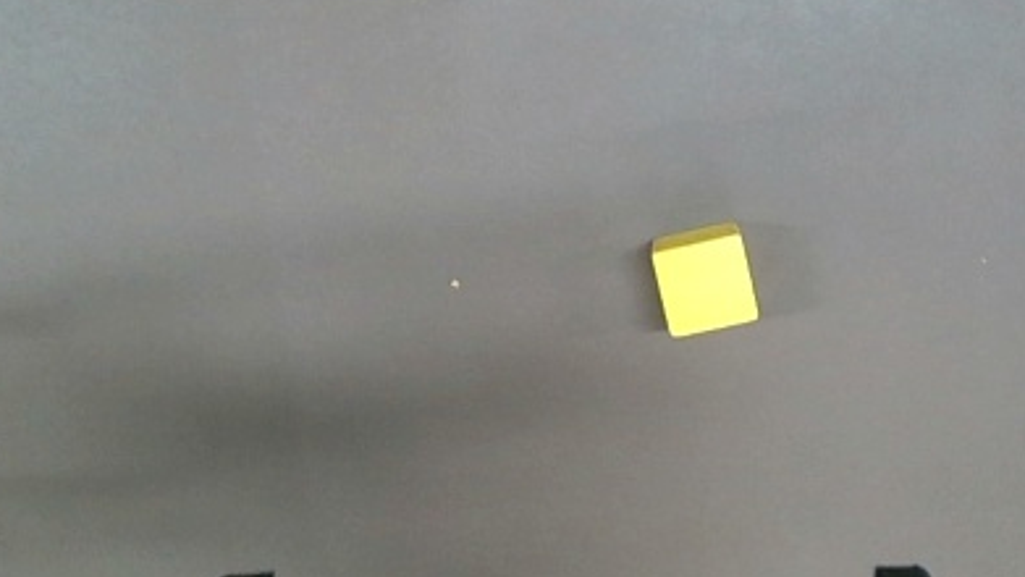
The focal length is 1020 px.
- Give your best guess for how wide the block near [703, 279] is.
A) 214 millimetres B) 441 millimetres C) 50 millimetres D) 104 millimetres
- C
- what depth is the block near [703, 279] at
A) 377 millimetres B) 556 millimetres
- B
